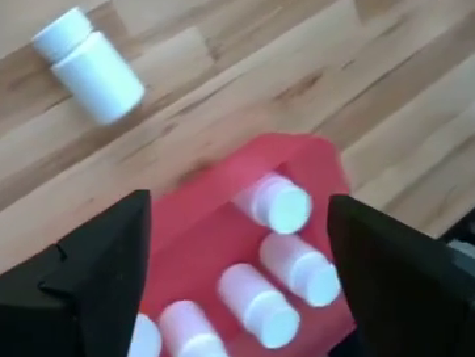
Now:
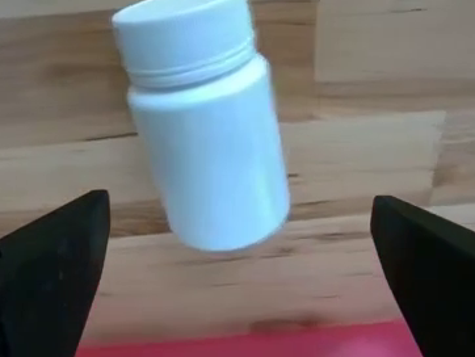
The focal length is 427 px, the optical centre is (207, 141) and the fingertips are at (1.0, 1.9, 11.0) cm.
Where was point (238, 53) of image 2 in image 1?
[86, 29]
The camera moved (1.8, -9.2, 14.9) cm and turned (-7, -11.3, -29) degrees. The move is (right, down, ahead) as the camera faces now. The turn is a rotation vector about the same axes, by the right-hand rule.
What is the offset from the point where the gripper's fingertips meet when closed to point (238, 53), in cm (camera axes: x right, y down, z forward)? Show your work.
Same point in image 1: (86, 29)
Lens distortion: small
Corrected for the turn = (86, 29) rotated by (7, 11.3, 29) degrees = (250, -49)
Shift in y = -49 − 53 = -102 px
Pixels from centre = -49 − 141 = -190 px
Depth = (focal length × move down − pixels from centre × move ahead) ÷ shift = (427 × (-9.2) − (-190) × 14.9) ÷ (-102) = (-3928.4 − (-2831)) ÷ (-102) = -1097.4 ÷ (-102) = 10.8 cm
Right of the camera = (x − centre x) × depth ÷ focal length = (238 − 207) × 10.8 ÷ 427 = 0.8 cm
Down from the camera = (y − centre y) × depth ÷ focal length = (53 − 141) × 10.8 ÷ 427 = -2.2 cm
From the fingertips = (right, down, depth) − fingertips = (0.8, -2.2, 10.8) − (1.0, 1.9, 11.0) = (-0.2, -4.1, -0.2) cm
Between the fingers? no
